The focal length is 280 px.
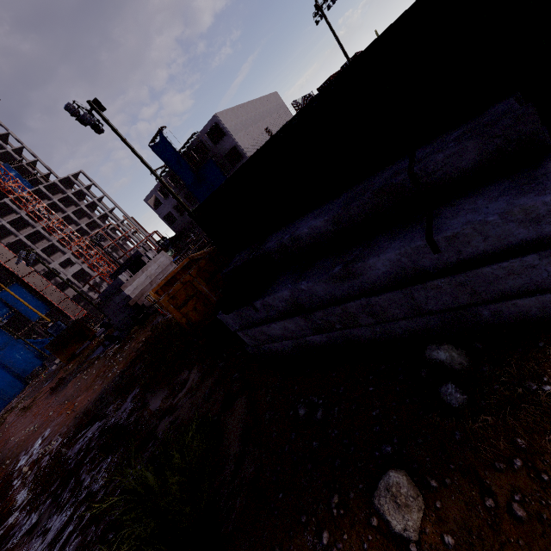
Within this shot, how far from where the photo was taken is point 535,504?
5.27 ft

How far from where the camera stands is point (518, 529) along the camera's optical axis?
1577 millimetres

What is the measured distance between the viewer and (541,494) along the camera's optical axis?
1624 mm

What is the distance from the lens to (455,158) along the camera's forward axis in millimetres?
2332

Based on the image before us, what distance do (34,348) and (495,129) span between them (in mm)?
66228

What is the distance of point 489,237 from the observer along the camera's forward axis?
205 cm

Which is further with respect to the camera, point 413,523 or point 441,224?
point 441,224

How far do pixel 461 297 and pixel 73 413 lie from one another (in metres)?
13.7

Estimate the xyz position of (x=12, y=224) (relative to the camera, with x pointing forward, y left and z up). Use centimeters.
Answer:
(6200, 5919, 1153)

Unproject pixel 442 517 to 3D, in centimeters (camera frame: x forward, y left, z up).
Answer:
(180, -109, -158)

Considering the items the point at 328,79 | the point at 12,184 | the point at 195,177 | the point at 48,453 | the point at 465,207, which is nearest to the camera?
the point at 465,207

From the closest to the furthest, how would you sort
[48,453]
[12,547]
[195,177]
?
[12,547]
[48,453]
[195,177]

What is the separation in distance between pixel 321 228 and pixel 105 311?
19.0 m

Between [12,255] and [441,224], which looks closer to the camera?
[441,224]

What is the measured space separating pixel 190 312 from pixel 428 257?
530cm

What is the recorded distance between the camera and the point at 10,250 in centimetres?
5544

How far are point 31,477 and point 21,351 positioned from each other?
60.0m

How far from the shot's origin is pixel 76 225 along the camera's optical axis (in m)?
72.8

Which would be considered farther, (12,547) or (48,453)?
(48,453)

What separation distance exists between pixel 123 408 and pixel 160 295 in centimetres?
349

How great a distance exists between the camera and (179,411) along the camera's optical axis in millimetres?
5523

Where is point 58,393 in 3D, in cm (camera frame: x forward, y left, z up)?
(1698, 1335, -730)

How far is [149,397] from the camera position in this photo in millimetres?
7246
